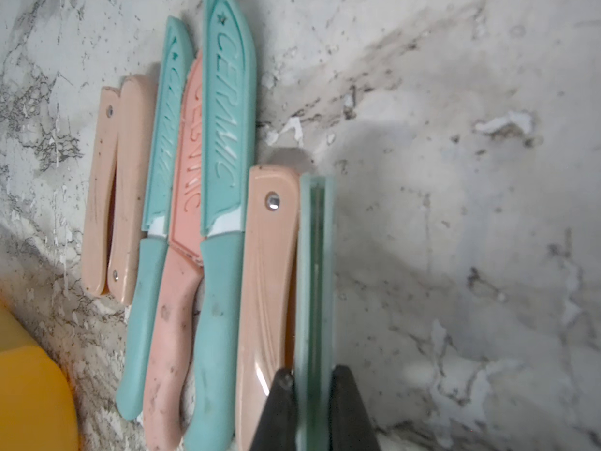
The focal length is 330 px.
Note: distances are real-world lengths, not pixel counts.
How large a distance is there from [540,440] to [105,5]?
0.238 metres

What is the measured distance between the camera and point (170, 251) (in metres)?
0.137

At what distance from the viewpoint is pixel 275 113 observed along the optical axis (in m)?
0.112

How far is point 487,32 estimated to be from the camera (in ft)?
0.249

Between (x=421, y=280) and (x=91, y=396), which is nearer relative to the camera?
(x=421, y=280)

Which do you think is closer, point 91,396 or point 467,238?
point 467,238

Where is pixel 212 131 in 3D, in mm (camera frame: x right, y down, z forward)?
(-32, -32, 116)

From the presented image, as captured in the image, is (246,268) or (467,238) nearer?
(467,238)

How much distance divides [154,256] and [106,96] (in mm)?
77

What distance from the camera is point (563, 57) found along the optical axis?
2.72 inches

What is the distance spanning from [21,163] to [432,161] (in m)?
0.287

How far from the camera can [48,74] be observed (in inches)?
8.14

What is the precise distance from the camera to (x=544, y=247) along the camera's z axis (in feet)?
0.243

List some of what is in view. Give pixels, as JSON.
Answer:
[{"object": "pale green folded fruit knife", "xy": [314, 265]}]

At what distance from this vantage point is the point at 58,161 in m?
0.207

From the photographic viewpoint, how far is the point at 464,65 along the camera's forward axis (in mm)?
79

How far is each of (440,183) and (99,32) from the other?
0.619ft

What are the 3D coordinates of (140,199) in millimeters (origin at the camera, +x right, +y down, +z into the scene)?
(-71, -11, 146)
